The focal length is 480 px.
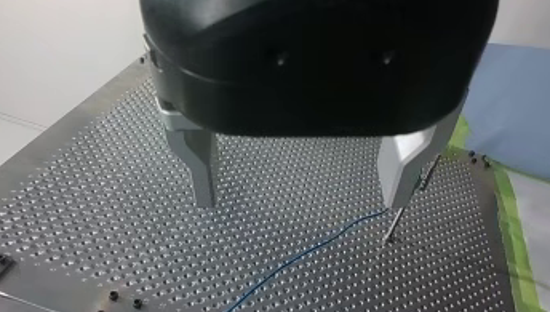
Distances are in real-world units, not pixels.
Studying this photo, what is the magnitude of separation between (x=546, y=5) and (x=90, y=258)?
58.62 inches

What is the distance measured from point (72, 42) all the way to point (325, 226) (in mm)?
1343

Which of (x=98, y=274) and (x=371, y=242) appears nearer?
(x=98, y=274)

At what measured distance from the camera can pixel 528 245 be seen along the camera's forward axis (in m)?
0.857

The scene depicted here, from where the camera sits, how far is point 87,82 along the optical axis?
180.3cm

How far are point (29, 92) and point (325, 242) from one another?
1.583m

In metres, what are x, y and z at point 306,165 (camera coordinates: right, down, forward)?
(0.058, 0.018, 0.905)

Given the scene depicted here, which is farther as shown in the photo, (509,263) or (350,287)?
(509,263)

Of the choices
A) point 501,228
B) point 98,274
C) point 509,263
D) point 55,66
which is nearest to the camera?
point 98,274

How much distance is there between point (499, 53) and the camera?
1421 millimetres

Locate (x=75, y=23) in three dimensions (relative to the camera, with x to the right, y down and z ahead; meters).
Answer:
(-0.683, -0.454, 1.680)

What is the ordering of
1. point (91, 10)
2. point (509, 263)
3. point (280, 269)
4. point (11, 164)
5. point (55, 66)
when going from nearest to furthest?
point (280, 269), point (11, 164), point (509, 263), point (91, 10), point (55, 66)

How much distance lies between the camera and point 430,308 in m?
0.672

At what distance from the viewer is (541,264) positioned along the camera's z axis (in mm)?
822

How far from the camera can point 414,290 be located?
0.696 metres

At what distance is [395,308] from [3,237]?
51.8cm

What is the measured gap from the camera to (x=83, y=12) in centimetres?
165.2

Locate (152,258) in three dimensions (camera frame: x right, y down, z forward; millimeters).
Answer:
(-161, 135, 630)

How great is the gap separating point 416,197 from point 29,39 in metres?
1.507

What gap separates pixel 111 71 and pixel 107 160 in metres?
1.076

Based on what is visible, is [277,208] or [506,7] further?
[506,7]

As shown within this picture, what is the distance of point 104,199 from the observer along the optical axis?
0.702 meters

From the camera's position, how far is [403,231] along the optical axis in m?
0.807
